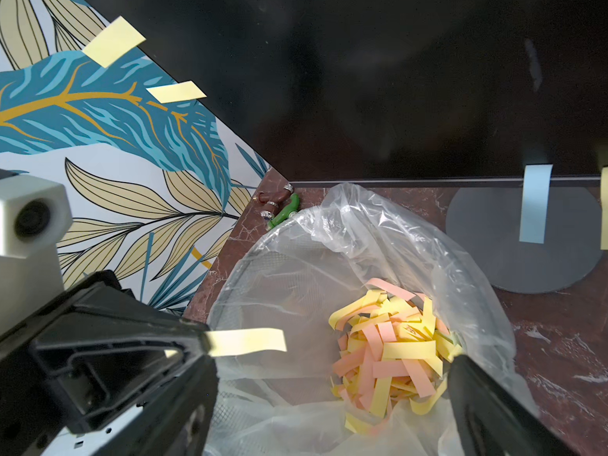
The yellow sticky note near column 247, row 341 lies roughly 3.3 inches from the fingertips.
The monitor near column 450, row 69 lies to the gripper's right.
The approach-axis offset between the TCP and the monitor near column 450, row 69 is 5.4 inches.
